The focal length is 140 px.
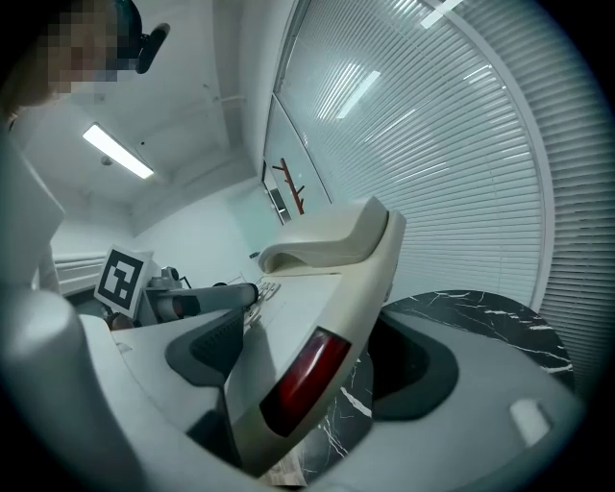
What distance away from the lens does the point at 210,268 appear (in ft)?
8.875

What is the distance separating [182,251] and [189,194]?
123.0 centimetres

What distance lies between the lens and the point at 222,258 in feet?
9.129

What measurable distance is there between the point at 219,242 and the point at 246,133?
88.31 inches

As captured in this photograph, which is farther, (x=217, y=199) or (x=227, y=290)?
(x=217, y=199)

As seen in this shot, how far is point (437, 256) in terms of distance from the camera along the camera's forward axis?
52.9 cm

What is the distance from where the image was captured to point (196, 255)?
260.7 cm

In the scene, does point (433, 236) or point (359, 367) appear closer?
point (359, 367)

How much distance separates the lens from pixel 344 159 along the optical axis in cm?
77.0

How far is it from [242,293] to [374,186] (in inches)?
30.56

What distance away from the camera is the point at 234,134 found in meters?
2.486

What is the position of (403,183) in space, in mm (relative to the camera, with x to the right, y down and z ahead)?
(421, -263, 546)

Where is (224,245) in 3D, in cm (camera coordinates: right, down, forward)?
(-174.2, 6.0, 279.3)

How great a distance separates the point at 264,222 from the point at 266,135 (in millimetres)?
1796

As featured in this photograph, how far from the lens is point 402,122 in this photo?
0.408 metres

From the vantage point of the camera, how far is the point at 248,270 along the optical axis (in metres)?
2.949

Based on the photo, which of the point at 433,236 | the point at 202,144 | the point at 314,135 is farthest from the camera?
the point at 202,144
